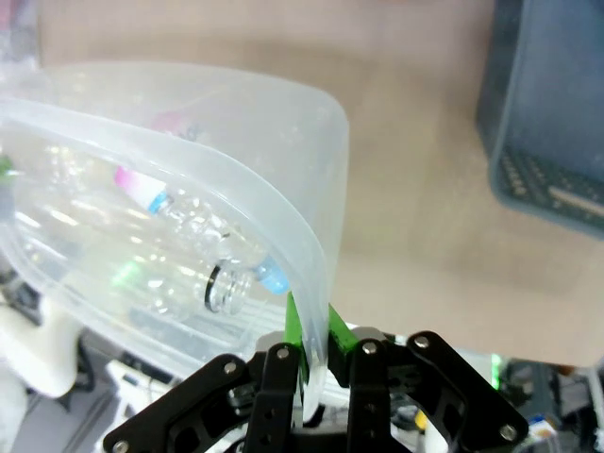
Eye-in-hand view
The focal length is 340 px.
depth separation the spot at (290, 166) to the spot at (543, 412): 29.7 inches
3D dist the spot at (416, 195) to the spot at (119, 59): 15.6 inches
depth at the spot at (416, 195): 13.4 inches
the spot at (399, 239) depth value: 14.6 inches
